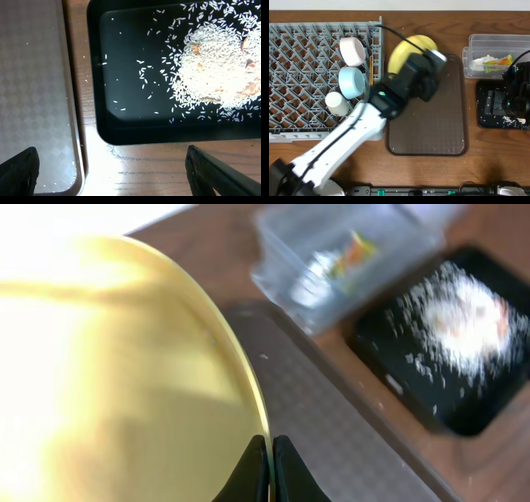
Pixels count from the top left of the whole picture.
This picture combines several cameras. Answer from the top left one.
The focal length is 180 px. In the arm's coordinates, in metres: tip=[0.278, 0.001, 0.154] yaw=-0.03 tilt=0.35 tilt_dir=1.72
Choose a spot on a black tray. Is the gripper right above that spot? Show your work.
Black tray: at (121, 65)
Spot straight below the gripper: (116, 111)
Gap right in the image ≈ 0.006 m
Gap up in the image ≈ 0.067 m
Image right, in the arm's axes = (cos(yaw), sin(yaw)) = (cos(-0.03), sin(-0.03)) = (1.000, -0.030)
Image up, in the arm's axes = (-sin(yaw), cos(yaw)) = (0.030, 1.000)
Move = gap right × image right + gap up × image up = 0.006 × (1.000, -0.030) + 0.067 × (0.030, 1.000) = (0.008, 0.067) m
New position = tip + move = (0.278, 0.001) + (0.008, 0.067) = (0.286, 0.068) m
Length of the move = √(0.008² + 0.067²) = 0.067 m
Lined up (within 0.02 m)? 0.067 ≥ 0.02, so no
